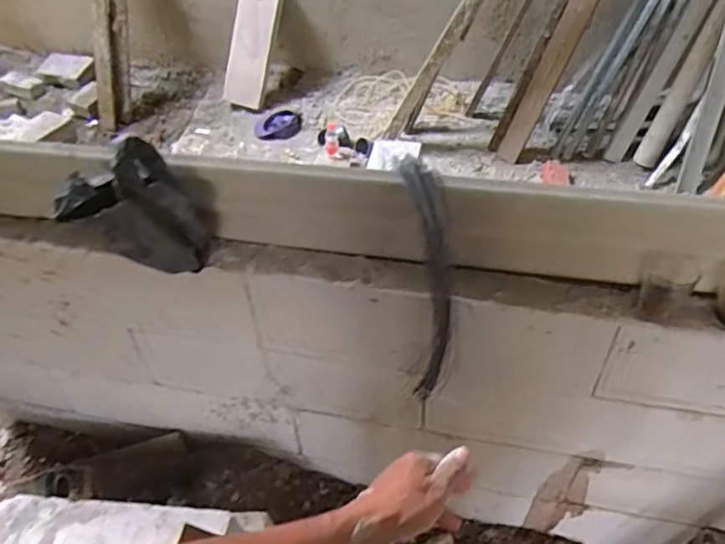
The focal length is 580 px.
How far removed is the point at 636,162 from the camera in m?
2.558

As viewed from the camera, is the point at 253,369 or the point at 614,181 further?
the point at 614,181

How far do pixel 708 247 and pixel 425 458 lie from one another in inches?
21.70

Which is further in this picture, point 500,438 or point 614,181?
point 614,181

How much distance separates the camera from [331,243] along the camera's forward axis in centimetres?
100.4

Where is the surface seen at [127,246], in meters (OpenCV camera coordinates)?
(-0.370, -0.040, 0.916)

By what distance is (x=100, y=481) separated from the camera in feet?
4.581

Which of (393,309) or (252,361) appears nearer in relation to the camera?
(393,309)

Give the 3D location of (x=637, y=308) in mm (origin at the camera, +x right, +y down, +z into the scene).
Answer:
(417, 55, 880)

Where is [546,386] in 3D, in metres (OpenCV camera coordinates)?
(0.325, 0.202, 1.028)

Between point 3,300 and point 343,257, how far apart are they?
75.8 cm

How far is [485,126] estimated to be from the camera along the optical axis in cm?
280.2

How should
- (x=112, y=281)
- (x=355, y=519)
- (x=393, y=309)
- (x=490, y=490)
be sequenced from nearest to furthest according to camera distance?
(x=355, y=519), (x=393, y=309), (x=112, y=281), (x=490, y=490)

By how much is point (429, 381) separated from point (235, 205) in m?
0.434

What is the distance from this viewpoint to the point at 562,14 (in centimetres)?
228.5

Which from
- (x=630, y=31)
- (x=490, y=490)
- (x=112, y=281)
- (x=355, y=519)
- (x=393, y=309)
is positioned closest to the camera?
(x=355, y=519)

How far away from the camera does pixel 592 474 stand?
119.0cm

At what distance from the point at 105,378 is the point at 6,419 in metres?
0.542

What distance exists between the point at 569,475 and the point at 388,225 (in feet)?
2.212

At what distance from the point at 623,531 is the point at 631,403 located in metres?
0.446

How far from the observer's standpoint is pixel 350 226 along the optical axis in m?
0.973

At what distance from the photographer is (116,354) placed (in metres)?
1.289

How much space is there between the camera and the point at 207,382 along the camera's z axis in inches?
50.31
